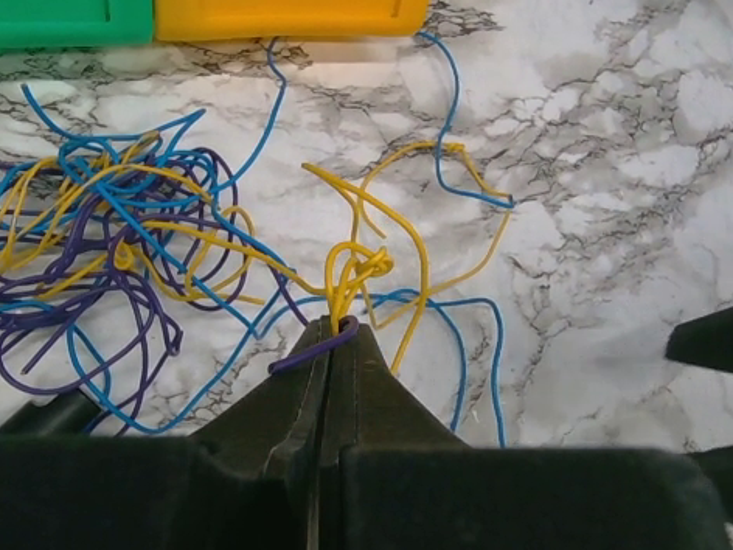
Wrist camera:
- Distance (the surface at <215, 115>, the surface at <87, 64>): 0.05 meters
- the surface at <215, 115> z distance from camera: 0.26 meters
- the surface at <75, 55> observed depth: 0.24 meters
